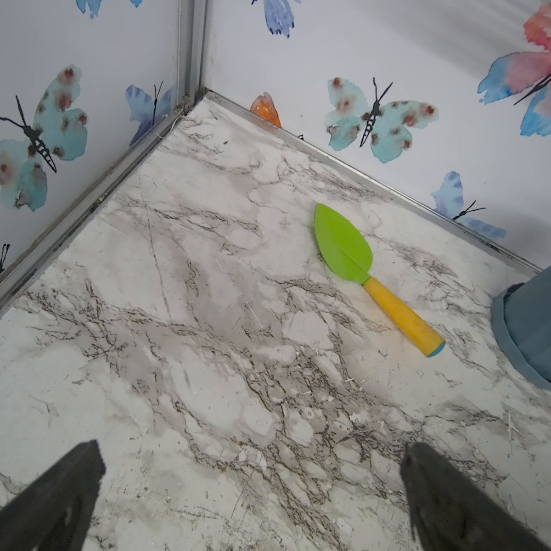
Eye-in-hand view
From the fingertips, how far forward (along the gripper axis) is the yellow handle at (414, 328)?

Roughly 22.2 centimeters ahead of the tips.

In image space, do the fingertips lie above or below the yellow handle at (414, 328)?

In the image, the fingertips are below the yellow handle at (414, 328).

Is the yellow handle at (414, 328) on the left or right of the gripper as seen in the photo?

Right, as far as I can tell.

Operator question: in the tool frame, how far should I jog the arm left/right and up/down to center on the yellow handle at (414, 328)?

Move 18.7 centimeters to the right and 11.1 centimeters down.

